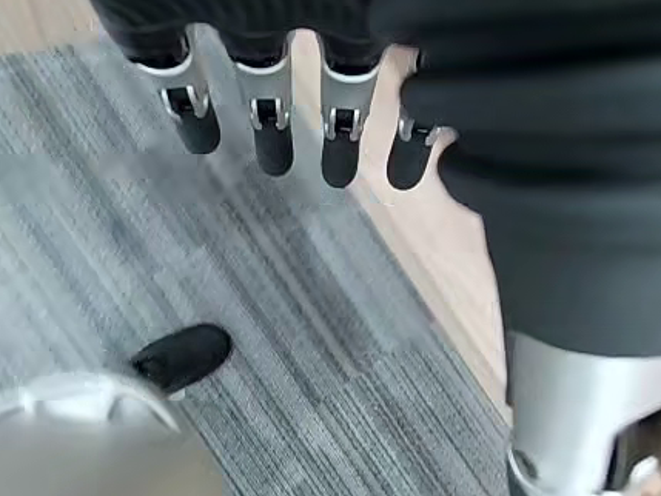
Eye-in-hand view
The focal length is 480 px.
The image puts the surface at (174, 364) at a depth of fifty-three centimetres.
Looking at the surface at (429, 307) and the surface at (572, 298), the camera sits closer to the surface at (572, 298).
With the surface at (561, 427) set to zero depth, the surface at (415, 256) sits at fifty-four centimetres.
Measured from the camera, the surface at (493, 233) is six centimetres away.
